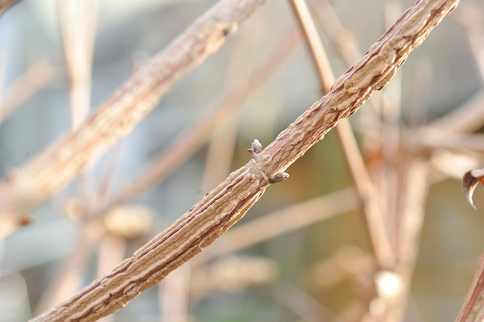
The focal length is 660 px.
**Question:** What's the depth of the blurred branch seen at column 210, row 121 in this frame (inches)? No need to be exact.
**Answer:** Roughly 10 in.

